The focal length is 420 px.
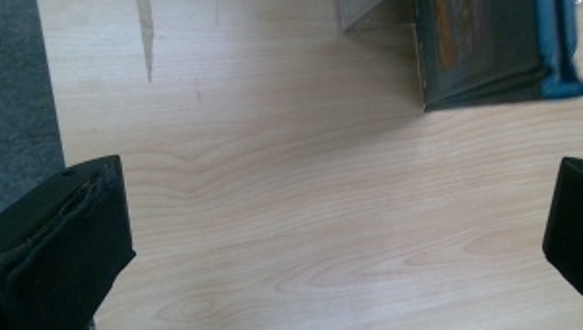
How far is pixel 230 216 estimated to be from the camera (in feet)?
1.13

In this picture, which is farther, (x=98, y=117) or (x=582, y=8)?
(x=582, y=8)

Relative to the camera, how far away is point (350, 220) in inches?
14.31

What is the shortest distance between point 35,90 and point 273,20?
77.8cm

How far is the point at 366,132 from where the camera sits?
0.36 metres

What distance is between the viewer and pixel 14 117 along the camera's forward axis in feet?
2.96

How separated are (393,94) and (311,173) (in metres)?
0.10

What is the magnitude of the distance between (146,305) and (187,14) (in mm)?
232

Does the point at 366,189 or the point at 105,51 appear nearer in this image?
the point at 105,51

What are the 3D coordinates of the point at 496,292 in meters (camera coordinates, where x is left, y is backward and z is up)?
(-0.193, -0.395, -0.120)

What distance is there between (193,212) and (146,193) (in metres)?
0.04

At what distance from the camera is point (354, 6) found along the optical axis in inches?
13.37

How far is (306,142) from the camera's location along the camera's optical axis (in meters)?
0.35

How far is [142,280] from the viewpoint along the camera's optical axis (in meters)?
0.33

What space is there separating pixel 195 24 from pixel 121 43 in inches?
2.28

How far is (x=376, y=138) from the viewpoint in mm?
363

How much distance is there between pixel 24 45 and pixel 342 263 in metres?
0.88

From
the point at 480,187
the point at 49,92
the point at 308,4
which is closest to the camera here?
the point at 308,4

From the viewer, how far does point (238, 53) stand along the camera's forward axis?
33.7 centimetres

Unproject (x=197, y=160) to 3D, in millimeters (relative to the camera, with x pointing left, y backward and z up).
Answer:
(75, -336, 4)

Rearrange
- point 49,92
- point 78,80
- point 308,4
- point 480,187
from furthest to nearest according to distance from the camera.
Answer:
point 49,92 → point 480,187 → point 308,4 → point 78,80

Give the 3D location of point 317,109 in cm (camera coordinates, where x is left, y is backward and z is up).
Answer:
(-2.2, -35.2, 4.6)
